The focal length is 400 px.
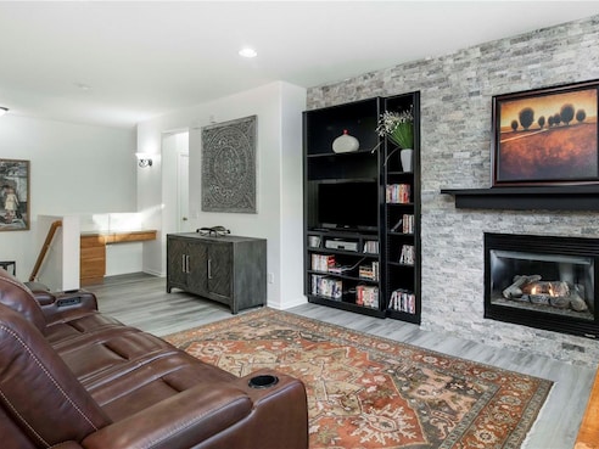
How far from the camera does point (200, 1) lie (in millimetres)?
2828

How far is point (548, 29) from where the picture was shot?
298 cm

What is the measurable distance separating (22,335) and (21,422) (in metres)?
0.21

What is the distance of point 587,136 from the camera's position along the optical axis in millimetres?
2766

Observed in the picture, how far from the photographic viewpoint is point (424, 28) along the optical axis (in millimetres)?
3122

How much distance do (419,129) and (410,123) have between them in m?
0.16

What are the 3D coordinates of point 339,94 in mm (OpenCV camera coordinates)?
(454, -1473, 4534)

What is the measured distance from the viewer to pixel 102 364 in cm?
185

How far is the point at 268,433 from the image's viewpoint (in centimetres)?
131

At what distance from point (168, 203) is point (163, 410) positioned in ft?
19.4

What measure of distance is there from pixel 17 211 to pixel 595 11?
296 inches

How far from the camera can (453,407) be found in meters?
2.30

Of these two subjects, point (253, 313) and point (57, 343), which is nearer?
point (57, 343)

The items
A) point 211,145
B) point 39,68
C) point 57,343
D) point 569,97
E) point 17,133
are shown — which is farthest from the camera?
point 17,133

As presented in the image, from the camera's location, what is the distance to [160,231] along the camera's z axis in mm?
6868

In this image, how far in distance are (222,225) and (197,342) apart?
216cm

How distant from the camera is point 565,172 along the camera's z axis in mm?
2857

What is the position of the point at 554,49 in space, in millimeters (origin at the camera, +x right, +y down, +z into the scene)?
(1952, -1341, 2956)

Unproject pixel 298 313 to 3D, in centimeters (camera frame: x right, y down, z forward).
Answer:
(0, 96, 437)

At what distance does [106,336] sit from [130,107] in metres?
4.58

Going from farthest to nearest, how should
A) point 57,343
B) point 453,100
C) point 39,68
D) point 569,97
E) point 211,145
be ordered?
point 211,145, point 39,68, point 453,100, point 569,97, point 57,343

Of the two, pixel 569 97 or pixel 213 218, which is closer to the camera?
pixel 569 97

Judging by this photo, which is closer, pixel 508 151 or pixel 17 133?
pixel 508 151
